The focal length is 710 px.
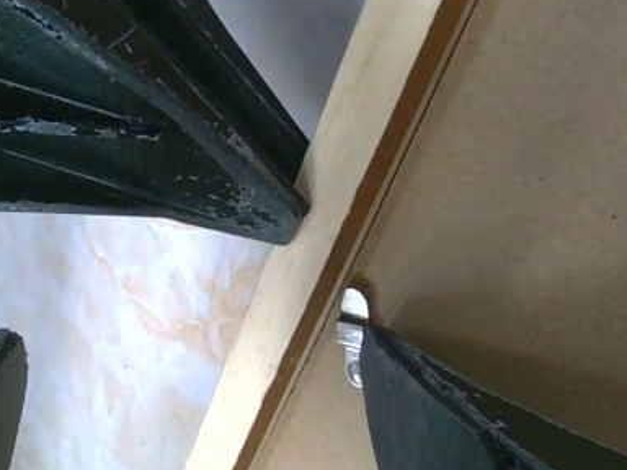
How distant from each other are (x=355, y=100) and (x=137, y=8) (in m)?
0.045

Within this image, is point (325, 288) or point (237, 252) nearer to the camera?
point (325, 288)

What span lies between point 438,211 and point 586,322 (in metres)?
0.032

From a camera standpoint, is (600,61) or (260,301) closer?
(600,61)

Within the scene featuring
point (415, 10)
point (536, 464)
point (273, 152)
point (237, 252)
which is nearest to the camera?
point (536, 464)

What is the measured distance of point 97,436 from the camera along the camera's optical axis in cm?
27.0

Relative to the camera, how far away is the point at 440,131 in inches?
5.33

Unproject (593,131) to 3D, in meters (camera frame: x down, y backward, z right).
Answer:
(-0.016, -0.118, 0.043)

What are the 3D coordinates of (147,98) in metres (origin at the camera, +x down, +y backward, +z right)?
(-0.023, -0.117, -0.028)

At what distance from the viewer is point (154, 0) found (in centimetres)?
12.9

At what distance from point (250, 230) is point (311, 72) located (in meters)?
0.044

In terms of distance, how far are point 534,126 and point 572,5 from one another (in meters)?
0.019

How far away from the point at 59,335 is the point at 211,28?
0.185 metres

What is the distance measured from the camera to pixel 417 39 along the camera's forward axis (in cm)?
12.5

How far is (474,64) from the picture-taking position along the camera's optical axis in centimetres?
12.9

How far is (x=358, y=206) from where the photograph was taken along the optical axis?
14.4 centimetres

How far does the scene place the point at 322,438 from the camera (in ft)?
0.560

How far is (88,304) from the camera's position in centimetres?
25.5

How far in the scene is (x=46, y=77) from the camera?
12.0 centimetres

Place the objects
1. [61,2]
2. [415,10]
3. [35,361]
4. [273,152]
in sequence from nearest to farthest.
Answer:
[61,2] < [415,10] < [273,152] < [35,361]

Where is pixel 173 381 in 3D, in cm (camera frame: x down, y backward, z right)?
(4.8, -22.6, -4.6)

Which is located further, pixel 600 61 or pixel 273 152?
pixel 273 152

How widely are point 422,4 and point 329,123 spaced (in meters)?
0.029
